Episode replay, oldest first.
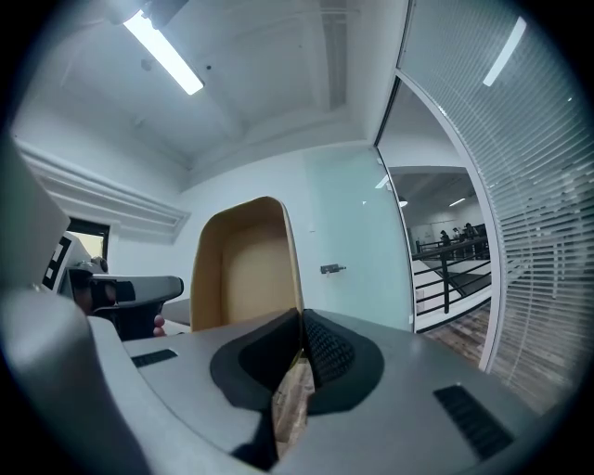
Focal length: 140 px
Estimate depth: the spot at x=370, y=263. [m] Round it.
1.4
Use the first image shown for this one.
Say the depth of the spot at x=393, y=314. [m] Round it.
1.3
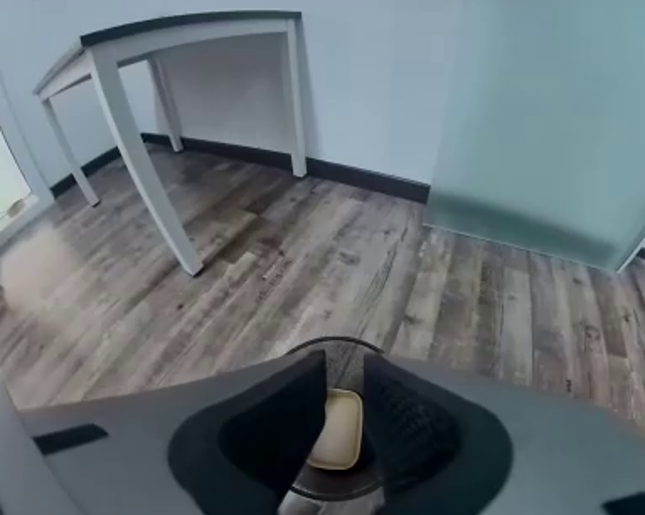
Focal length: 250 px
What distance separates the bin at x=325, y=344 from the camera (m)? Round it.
0.7
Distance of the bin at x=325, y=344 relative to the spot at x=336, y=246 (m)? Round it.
0.4
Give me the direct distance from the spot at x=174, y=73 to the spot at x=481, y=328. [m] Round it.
2.1
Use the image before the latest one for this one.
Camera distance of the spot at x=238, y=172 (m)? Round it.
2.0
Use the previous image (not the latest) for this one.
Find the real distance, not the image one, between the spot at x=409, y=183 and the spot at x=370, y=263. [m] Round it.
2.1
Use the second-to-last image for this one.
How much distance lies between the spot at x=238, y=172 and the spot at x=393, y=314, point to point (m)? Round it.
2.8
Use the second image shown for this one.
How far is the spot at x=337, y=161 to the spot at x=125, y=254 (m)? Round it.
1.1
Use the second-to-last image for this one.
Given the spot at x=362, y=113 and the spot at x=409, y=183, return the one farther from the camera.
spot at x=409, y=183
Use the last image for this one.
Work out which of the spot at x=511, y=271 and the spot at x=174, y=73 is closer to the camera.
spot at x=511, y=271
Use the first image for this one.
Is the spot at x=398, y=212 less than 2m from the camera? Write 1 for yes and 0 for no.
1
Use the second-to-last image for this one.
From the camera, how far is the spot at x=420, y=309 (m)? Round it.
1.5
